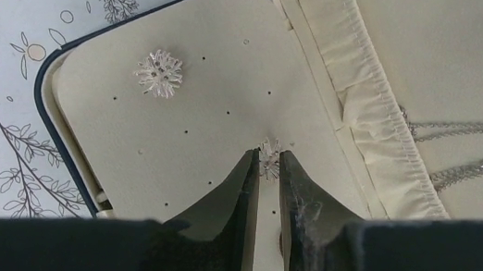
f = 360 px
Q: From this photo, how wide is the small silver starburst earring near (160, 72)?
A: 1.8 centimetres
